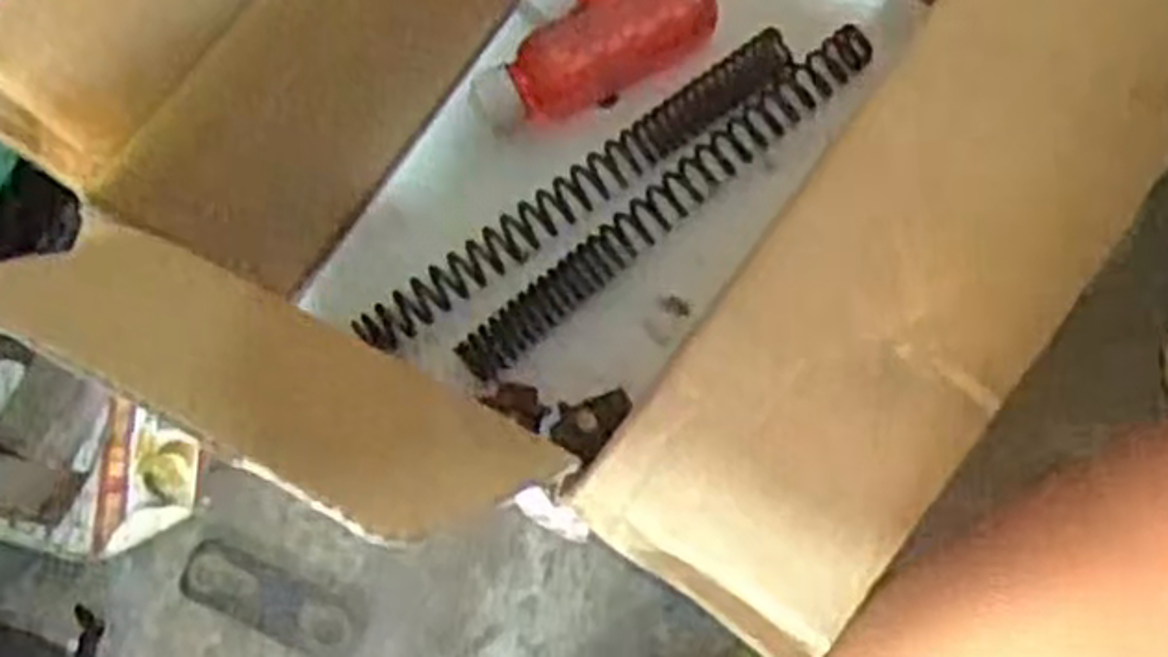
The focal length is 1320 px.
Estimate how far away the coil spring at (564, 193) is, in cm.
62.5
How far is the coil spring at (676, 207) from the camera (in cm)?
62.6
